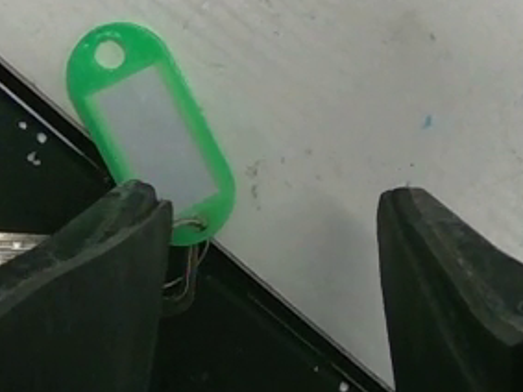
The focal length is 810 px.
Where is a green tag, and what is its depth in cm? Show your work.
Pixel: (132, 98)
Edges: (93, 30), (210, 235)
Apparent size = √((210 − 93)² + (235 − 30)²) = 236 px
Real size ≈ 4.9 cm
Depth = focal length × real size / apparent size = 810 × 4.9 / 236 = 16.8 cm
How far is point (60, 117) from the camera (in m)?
0.166
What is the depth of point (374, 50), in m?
0.181
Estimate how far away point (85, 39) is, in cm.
16.4
